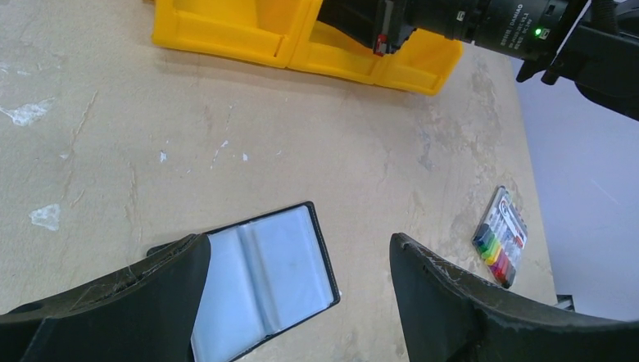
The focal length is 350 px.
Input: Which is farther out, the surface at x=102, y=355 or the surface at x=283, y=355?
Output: The surface at x=283, y=355.
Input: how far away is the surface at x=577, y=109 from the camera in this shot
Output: 65.6 centimetres.
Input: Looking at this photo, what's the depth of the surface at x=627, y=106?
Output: 22.5 centimetres.
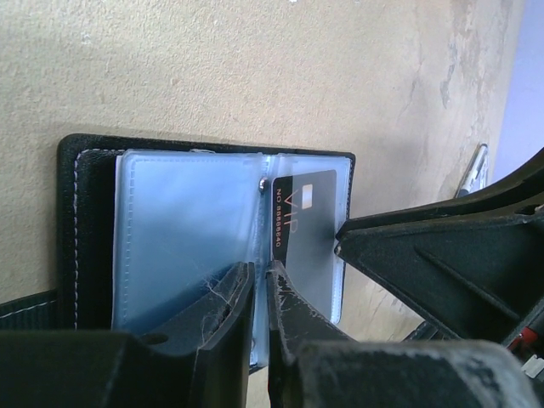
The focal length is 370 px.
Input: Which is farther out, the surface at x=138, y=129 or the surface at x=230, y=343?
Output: The surface at x=138, y=129.
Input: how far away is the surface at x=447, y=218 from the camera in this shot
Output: 16.3 centimetres.
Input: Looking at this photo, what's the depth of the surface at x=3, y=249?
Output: 8.7 centimetres.
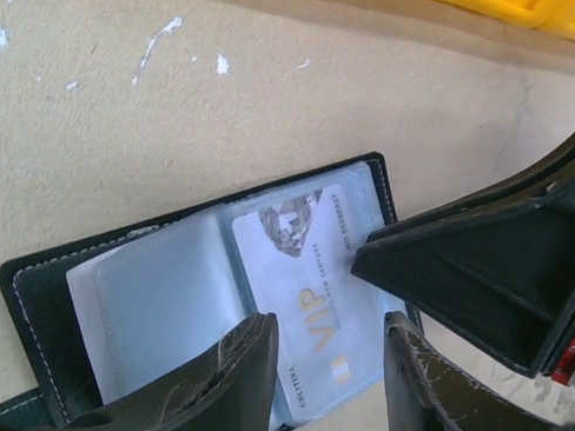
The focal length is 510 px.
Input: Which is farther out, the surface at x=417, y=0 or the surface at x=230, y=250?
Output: The surface at x=417, y=0.
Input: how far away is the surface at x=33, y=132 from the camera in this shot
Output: 17.0 centimetres.
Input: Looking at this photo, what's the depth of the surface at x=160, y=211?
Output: 18.9 centimetres.
